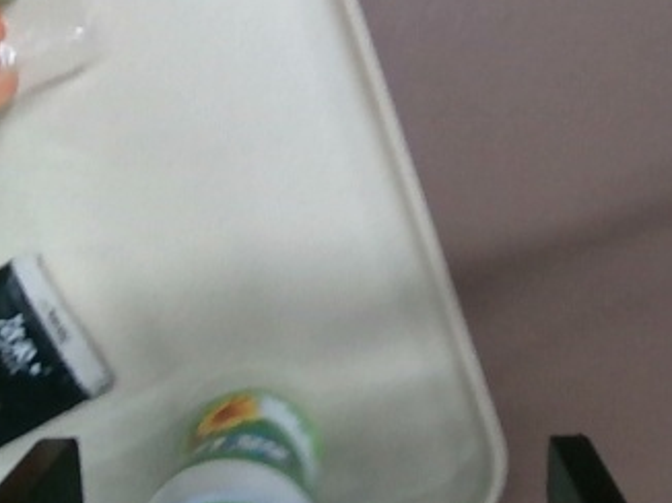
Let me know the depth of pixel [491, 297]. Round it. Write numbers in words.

thirty centimetres

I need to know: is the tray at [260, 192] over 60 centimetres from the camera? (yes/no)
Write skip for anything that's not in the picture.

no

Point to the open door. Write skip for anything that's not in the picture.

skip

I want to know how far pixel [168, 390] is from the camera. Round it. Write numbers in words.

thirty centimetres

